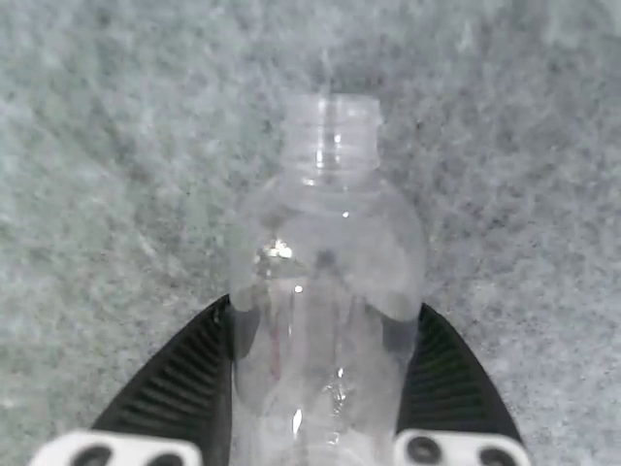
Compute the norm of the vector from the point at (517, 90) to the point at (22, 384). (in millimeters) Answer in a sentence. The distance separating the point at (517, 90) and the point at (22, 384) is roughly 167 mm.
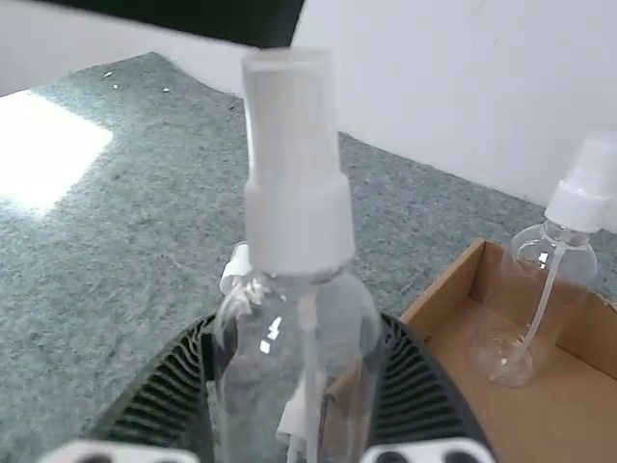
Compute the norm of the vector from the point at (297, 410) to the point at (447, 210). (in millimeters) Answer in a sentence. The distance separating the point at (297, 410) and the point at (447, 210) is roughly 360 mm.
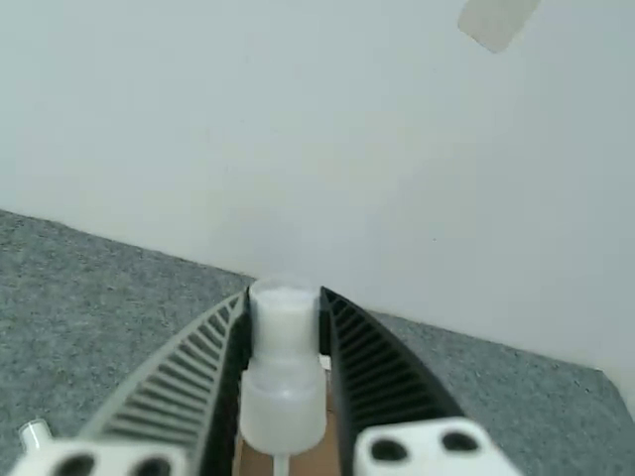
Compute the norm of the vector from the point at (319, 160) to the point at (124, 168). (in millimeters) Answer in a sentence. The distance separating the point at (319, 160) and the point at (124, 168) is roughly 214 mm.
